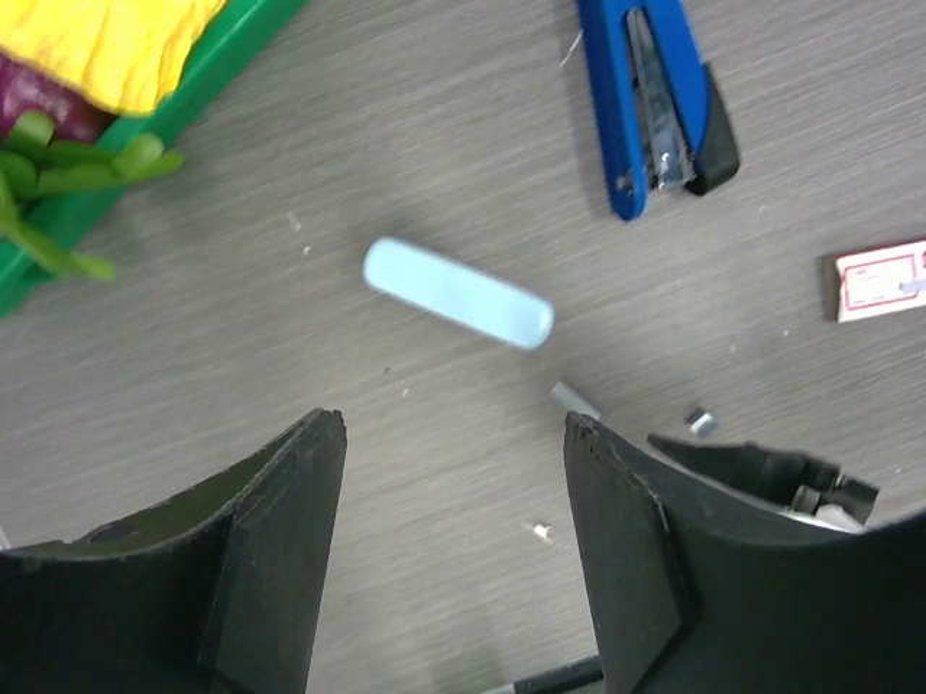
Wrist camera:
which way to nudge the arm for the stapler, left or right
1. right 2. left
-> 1.
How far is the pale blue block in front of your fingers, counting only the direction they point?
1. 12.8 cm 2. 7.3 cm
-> 1.
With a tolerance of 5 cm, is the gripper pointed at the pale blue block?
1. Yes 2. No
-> 2.
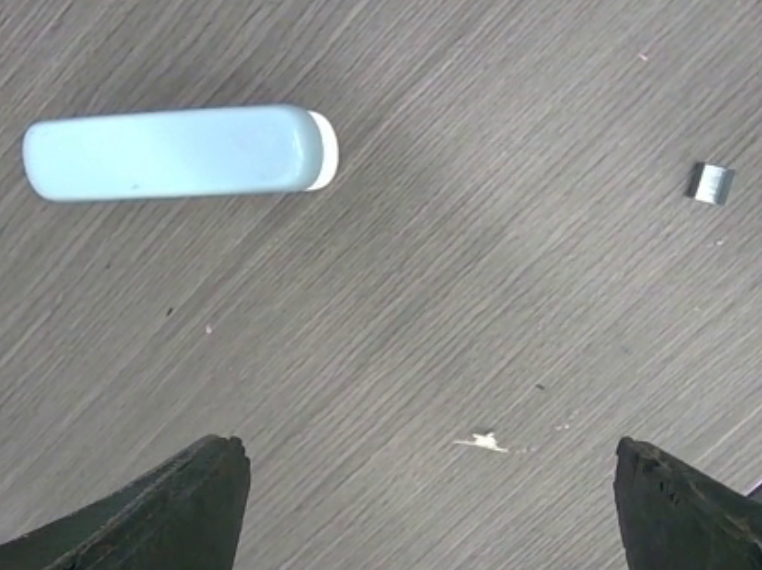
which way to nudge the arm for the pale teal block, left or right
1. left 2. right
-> 1.
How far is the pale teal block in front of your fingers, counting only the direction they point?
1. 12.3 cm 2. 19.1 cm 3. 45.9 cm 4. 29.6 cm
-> 1.
